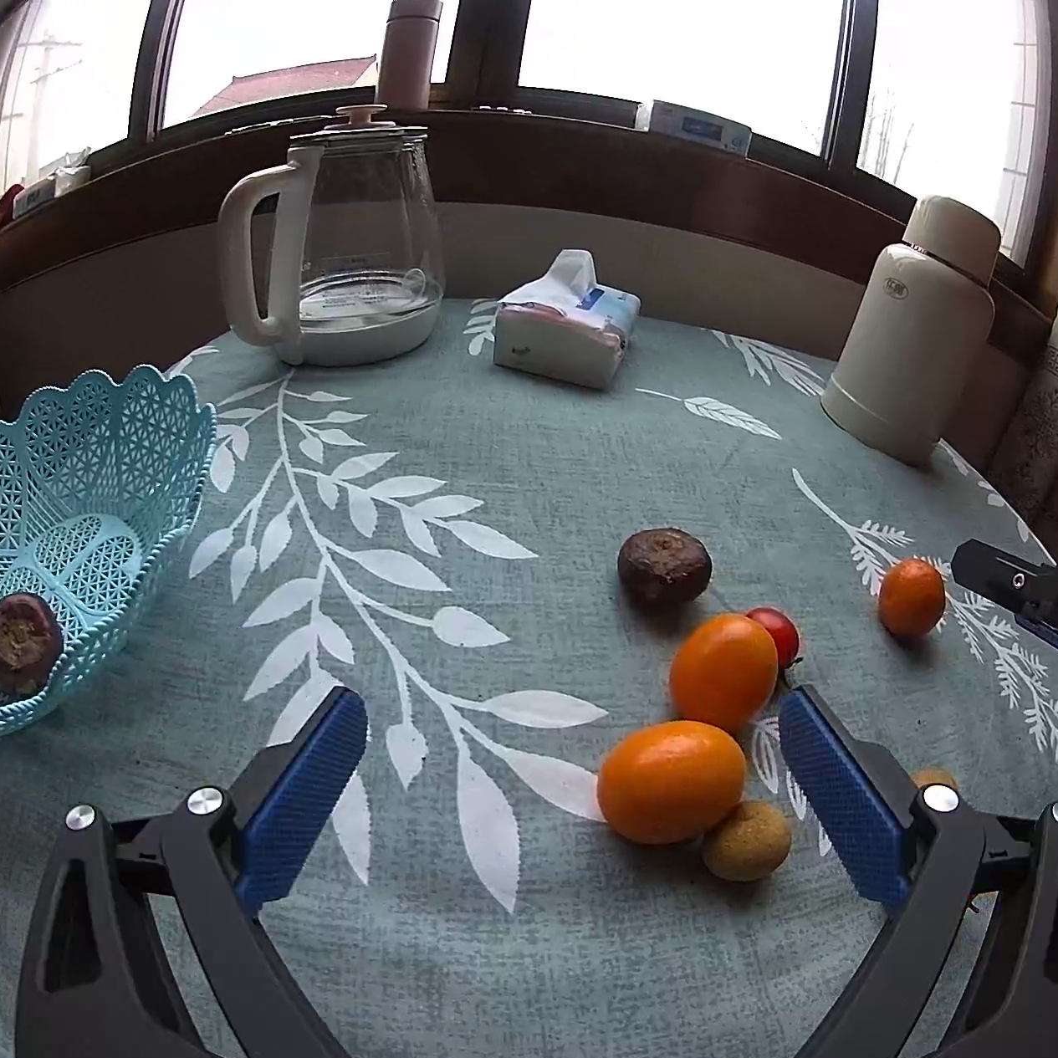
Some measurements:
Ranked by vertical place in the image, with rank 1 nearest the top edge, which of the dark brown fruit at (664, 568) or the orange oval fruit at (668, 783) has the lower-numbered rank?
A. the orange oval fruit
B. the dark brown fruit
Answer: B
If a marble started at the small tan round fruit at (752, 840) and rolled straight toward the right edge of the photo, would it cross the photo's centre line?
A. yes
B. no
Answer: B
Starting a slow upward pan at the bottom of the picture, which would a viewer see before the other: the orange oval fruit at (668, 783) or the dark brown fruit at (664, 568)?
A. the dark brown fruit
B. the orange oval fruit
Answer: B
